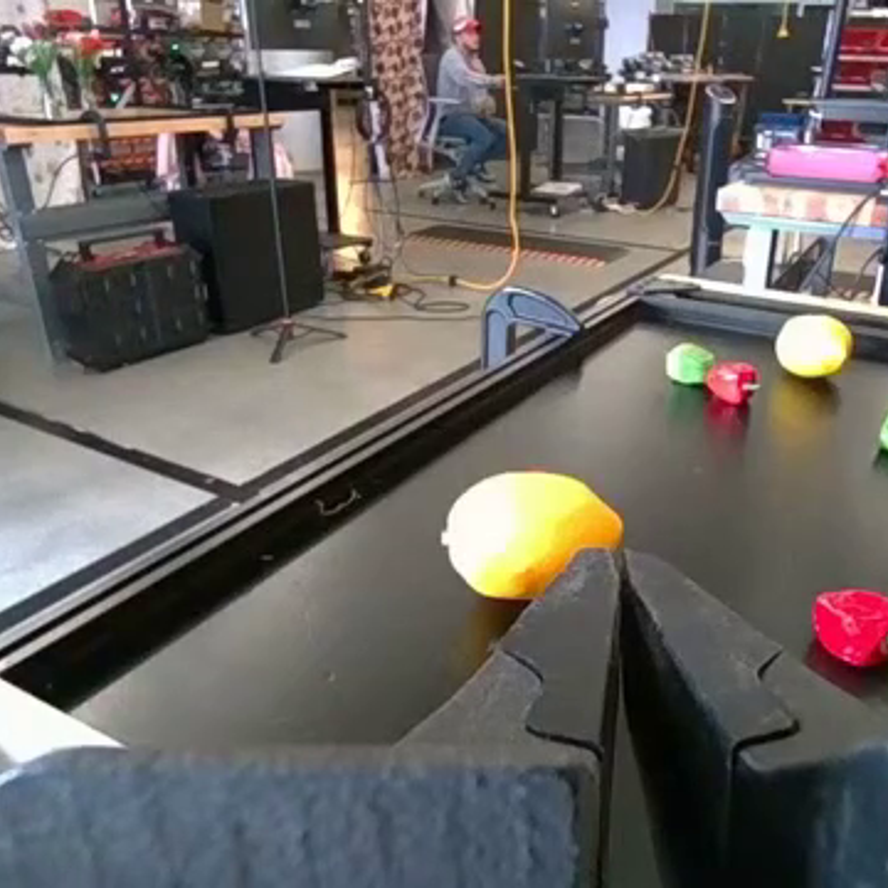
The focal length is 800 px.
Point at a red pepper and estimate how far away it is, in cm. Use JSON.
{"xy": [859, 615], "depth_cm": 33.0}
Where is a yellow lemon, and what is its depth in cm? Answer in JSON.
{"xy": [531, 516], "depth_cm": 34.5}
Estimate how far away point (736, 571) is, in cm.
39.5
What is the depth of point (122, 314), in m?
2.964
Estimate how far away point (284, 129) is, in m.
4.143
